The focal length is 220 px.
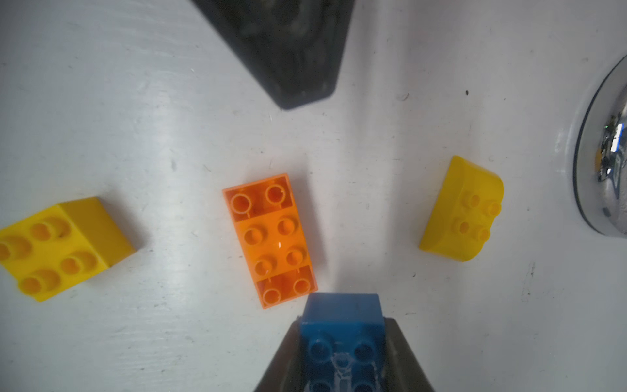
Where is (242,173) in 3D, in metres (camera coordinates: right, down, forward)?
(-0.044, -0.015, 0.122)

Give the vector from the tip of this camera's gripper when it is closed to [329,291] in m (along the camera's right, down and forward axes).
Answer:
(0.001, 0.005, 0.052)

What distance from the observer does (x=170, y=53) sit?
105 millimetres

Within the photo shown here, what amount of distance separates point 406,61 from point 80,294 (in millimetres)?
217

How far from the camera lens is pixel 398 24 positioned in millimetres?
126

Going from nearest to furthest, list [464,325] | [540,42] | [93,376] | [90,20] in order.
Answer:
1. [90,20]
2. [93,376]
3. [540,42]
4. [464,325]

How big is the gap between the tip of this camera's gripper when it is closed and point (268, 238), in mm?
50

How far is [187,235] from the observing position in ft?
0.397

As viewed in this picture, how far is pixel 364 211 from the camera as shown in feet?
0.467

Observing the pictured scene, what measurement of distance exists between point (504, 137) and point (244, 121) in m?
0.177

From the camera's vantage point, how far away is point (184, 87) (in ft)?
0.356

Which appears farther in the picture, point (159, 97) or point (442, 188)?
point (442, 188)

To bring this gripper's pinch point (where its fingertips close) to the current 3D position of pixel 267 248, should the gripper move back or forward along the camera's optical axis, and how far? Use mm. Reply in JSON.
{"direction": "forward", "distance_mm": 19}

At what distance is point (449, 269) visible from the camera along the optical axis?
0.548 ft

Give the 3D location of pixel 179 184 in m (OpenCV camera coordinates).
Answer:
(-0.075, -0.008, 0.116)

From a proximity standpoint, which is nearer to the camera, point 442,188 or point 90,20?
point 90,20

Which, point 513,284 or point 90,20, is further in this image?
point 513,284

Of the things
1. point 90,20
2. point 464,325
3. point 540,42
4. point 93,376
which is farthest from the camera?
point 464,325

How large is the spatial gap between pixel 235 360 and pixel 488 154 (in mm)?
216

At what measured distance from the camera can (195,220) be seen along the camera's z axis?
0.396 ft

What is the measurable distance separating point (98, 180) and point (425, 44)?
19.1cm

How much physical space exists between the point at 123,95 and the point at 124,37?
0.077 ft

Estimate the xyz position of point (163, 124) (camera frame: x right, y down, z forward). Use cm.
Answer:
(-7.9, -3.6, 10.9)

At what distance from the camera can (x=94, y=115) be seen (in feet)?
0.337

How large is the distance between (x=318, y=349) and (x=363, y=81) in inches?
5.01

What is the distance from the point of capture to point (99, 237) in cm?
10.3

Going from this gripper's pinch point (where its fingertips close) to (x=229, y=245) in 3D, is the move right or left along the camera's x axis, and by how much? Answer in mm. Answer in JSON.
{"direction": "left", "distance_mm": 58}
